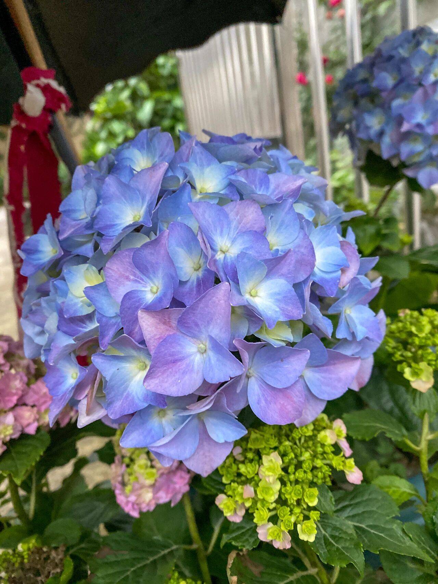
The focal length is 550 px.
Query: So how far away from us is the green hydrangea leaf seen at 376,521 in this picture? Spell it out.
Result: thirty-seven centimetres
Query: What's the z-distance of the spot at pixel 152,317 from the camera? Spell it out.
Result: thirty-one centimetres
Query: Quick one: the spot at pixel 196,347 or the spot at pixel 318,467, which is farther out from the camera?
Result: the spot at pixel 318,467
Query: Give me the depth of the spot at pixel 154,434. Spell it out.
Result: thirty-three centimetres
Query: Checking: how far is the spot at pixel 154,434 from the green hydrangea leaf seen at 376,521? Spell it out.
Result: sixteen centimetres
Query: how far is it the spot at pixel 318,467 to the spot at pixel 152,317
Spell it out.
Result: fifteen centimetres
